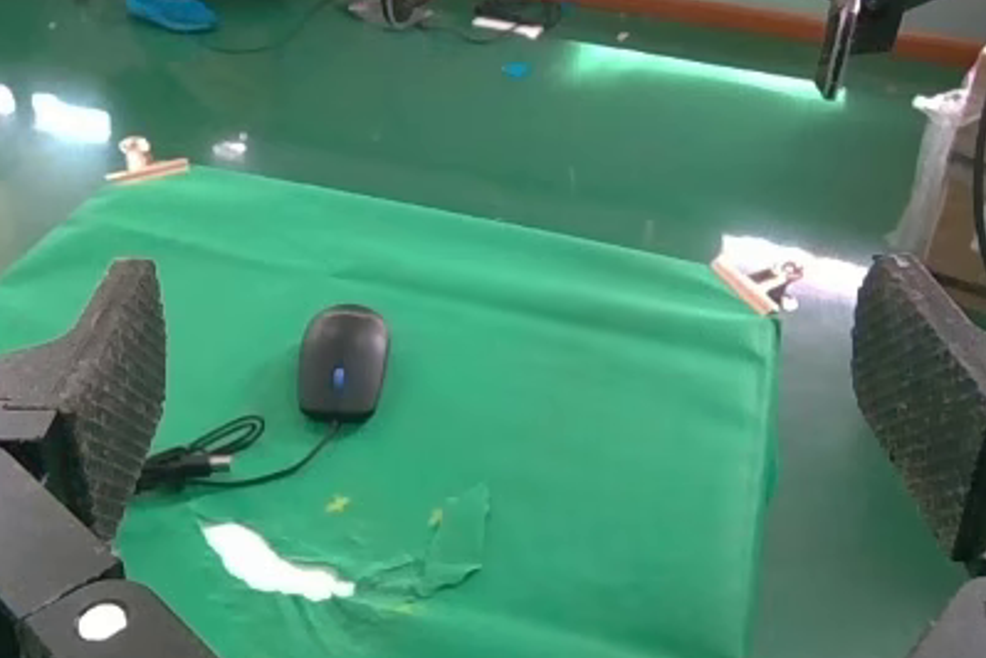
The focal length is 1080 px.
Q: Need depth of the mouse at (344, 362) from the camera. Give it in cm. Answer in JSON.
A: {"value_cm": 73.3}
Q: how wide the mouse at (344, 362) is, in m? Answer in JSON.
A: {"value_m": 0.059}
